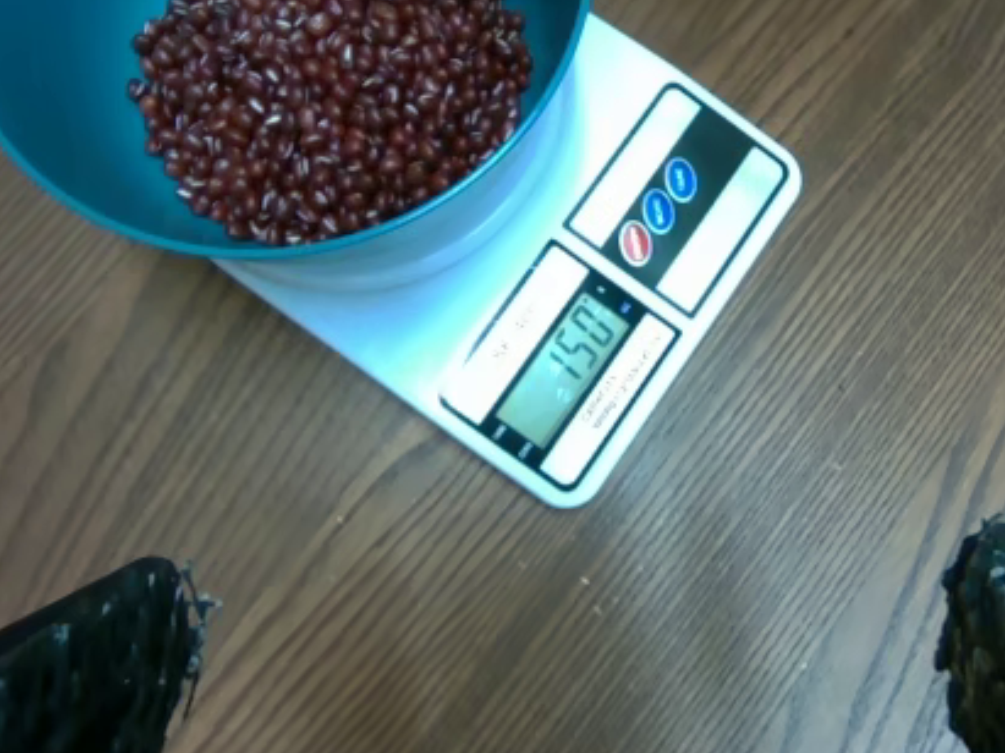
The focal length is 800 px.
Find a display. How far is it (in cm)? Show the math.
Location: (561, 372)
Endpoints: (519, 431), (608, 308)
Size in the image = √((608 − 519)² + (431 − 308)²) = 152 px
Real size ≈ 5.1 cm
Depth = focal length × real size ÷ size in the image = 800 × 5.1 ÷ 152 = 26.8 cm
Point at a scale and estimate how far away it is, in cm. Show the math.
Location: (529, 314)
Endpoints: (396, 392), (644, 49)
Size in the image = √((644 − 396)² + (392 − 49)²) = 423 px
Real size ≈ 15.0 cm
Depth = focal length × real size ÷ size in the image = 800 × 15.0 ÷ 423 = 28.4 cm
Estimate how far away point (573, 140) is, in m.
0.278
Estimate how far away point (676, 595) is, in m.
0.274
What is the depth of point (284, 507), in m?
0.276
